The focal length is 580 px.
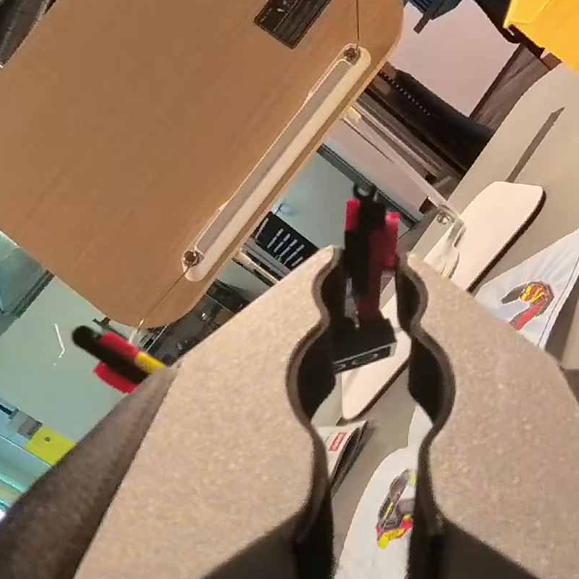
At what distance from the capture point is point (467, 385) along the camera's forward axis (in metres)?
0.09

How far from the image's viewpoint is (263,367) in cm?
9.7

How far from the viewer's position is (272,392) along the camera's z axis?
0.09 metres

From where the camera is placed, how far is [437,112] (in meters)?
2.97

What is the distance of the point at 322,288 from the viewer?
0.383 feet

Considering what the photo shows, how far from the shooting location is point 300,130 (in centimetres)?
43.2

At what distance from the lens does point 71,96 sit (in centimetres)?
49.6

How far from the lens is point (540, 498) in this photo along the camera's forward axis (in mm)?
68
